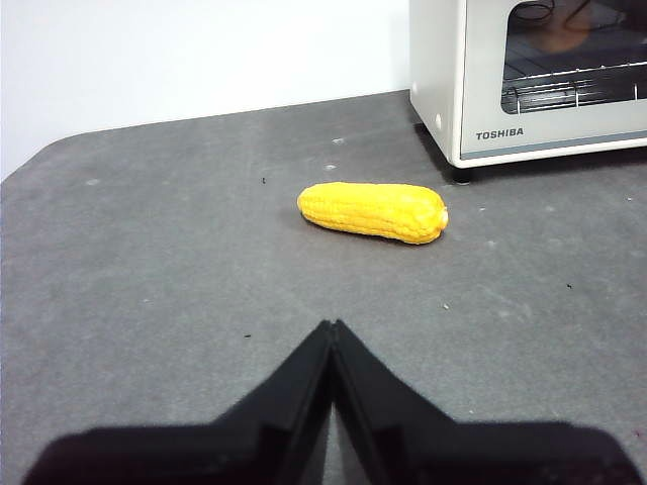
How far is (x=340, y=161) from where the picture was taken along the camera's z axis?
535 millimetres

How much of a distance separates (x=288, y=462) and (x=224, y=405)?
208mm

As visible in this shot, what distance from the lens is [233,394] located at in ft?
0.885

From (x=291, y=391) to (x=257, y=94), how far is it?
2.298 feet

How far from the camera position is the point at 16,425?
26.8 cm

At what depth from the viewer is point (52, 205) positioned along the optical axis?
20.66 inches

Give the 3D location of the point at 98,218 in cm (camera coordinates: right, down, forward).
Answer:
(-24.3, -2.6, 48.3)

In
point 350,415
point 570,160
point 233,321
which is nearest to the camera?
point 350,415

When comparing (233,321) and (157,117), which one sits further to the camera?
(157,117)

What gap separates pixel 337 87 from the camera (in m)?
0.731

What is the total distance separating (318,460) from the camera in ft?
0.336

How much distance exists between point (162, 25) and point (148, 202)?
0.316 m

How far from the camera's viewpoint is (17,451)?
0.832 feet

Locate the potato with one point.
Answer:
[561, 35]

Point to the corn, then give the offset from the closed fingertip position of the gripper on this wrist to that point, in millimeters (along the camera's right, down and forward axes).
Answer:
(372,212), offset (32, -54, 244)

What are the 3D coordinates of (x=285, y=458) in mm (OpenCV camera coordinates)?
(-7, 32, 70)

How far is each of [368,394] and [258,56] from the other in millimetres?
694

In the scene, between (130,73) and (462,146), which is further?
(130,73)

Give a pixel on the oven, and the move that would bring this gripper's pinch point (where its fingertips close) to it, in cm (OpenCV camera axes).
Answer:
(545, 77), offset (17.4, -16.6, 25.5)

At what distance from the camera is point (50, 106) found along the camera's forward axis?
715mm
